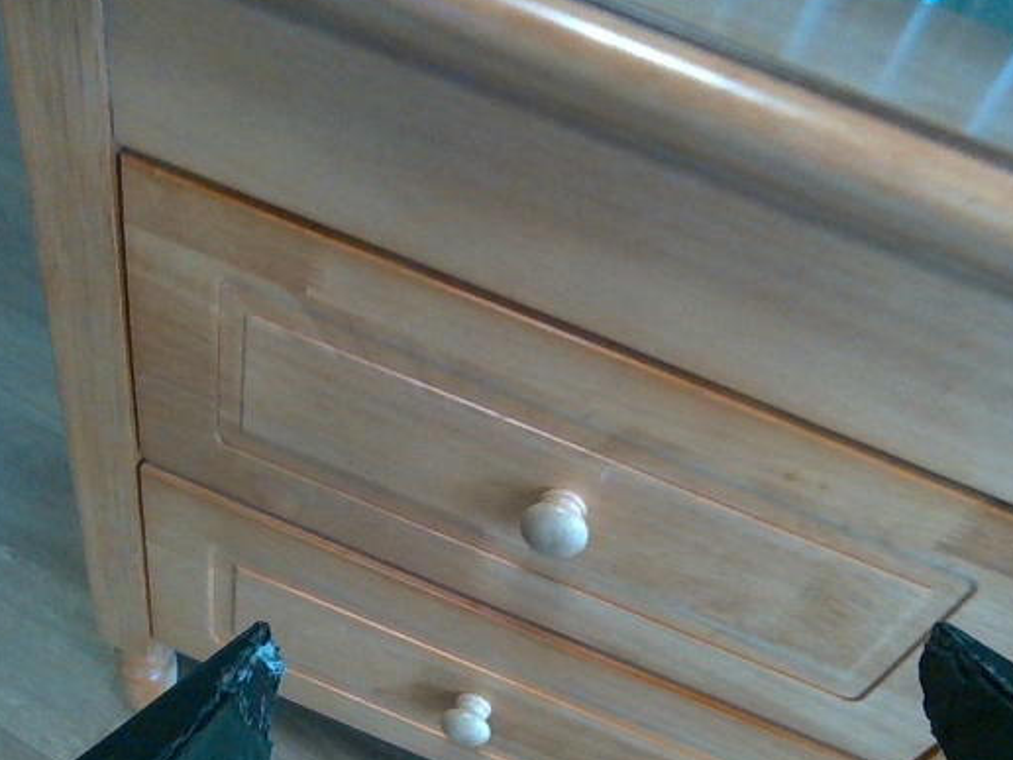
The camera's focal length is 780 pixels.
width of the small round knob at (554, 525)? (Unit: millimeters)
Approximately 24 millimetres.
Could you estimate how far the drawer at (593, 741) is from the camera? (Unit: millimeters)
Approximately 392 millimetres.
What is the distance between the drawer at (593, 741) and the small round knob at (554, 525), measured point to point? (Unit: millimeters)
Approximately 161 millimetres.
